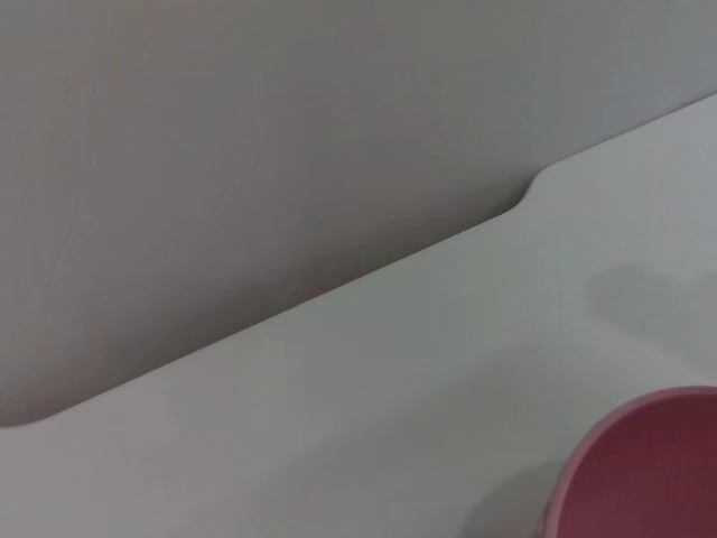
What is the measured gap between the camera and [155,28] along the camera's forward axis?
0.949ft

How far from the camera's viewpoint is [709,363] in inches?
14.10

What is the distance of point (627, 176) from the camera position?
48.4 centimetres

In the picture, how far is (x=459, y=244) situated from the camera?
17.38 inches

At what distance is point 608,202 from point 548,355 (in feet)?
0.48

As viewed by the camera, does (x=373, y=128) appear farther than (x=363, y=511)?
Yes

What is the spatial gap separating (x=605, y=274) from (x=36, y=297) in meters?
0.32

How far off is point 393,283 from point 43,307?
0.20 meters

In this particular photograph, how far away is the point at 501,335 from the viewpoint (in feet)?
1.25

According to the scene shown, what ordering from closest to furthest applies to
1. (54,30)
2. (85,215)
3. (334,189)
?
(54,30), (85,215), (334,189)

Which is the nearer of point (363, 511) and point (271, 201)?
point (363, 511)

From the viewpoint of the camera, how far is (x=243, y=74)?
32.4 cm

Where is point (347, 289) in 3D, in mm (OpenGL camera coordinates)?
(-2, -11, -418)

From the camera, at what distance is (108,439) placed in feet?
1.14

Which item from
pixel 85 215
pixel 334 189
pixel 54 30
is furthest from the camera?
pixel 334 189

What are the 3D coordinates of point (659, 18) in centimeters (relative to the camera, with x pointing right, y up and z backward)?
(20.6, 17.0, -46.1)

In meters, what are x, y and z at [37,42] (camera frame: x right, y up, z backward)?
(-0.122, 0.090, -0.269)

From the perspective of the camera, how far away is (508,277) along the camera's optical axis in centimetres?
41.7

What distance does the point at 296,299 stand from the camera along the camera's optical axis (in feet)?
1.45

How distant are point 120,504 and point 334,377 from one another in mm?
121

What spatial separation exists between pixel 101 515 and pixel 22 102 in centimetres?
18.6

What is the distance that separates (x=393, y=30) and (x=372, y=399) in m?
0.19
